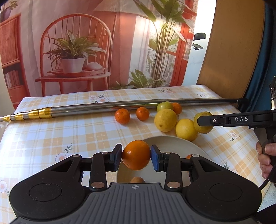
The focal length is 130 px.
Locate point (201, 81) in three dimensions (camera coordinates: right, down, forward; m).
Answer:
(0.399, -0.212, 0.689)

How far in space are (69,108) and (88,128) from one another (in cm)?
8.0

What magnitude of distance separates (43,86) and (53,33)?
32.1 centimetres

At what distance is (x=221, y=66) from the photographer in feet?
1.862

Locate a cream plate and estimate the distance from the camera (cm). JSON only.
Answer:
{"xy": [174, 143], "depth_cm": 26.7}

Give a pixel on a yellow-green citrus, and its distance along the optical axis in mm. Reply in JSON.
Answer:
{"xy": [205, 129], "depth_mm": 227}

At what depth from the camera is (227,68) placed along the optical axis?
547 mm

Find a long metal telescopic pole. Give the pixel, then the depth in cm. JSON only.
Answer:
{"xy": [120, 105], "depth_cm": 34.8}

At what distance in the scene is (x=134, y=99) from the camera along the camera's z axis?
0.431 metres

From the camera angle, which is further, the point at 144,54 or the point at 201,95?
the point at 144,54

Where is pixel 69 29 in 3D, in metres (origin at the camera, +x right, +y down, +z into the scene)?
(-0.334, -0.437, 0.477)

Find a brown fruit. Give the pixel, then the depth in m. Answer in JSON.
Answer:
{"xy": [137, 180], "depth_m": 0.184}

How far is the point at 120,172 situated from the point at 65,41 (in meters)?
0.666

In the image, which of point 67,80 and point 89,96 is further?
point 67,80

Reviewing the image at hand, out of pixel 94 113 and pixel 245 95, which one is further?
pixel 245 95

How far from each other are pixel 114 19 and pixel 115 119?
53.6 cm

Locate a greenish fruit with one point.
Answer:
[164, 106]

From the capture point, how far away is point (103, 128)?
30.4 cm

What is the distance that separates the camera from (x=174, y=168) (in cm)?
7.9

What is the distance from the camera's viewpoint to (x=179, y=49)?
27.25 inches

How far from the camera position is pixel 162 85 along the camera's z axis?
82.0 centimetres

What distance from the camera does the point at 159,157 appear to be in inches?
4.27
